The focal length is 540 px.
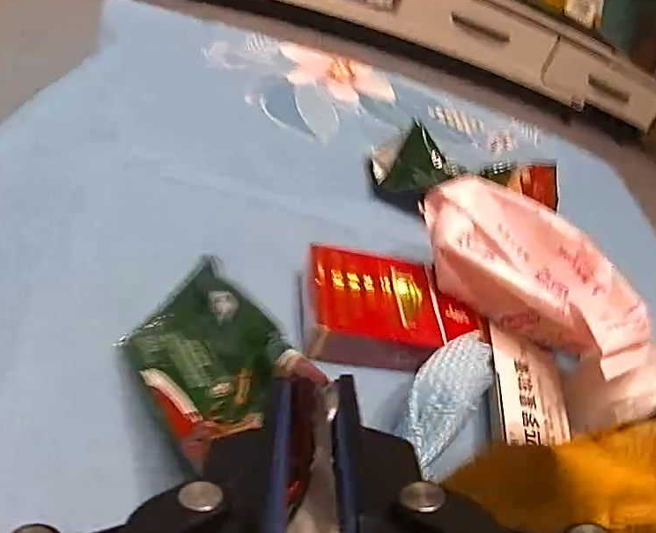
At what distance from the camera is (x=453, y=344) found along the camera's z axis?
0.236 meters

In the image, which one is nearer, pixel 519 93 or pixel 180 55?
pixel 180 55

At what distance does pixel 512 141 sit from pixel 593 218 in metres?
0.113

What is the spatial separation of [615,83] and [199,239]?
211.8 cm

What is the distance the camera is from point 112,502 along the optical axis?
167 millimetres

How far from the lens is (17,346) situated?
0.194 meters

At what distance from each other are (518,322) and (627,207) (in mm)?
344

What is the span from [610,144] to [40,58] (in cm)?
226.2

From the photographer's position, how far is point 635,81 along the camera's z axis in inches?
72.69

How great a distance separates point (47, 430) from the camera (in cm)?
17.6

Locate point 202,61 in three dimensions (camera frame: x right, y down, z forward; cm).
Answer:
(-10.3, -16.9, 41.7)

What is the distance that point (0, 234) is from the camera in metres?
0.229

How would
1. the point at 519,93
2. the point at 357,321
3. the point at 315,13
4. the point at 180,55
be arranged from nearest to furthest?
the point at 357,321 → the point at 180,55 → the point at 315,13 → the point at 519,93

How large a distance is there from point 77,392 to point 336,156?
24.5 cm

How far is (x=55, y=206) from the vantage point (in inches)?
10.05

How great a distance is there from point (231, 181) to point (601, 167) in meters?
0.445

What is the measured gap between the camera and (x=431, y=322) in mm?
255

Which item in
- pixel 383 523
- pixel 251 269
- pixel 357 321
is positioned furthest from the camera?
pixel 251 269

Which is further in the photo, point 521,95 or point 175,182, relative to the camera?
point 521,95

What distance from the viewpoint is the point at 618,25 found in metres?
1.943

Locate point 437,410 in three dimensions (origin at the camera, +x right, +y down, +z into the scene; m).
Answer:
(0.044, 0.058, 0.210)

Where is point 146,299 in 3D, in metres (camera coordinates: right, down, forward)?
(-0.082, 0.015, 0.235)

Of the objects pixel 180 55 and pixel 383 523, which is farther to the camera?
pixel 180 55
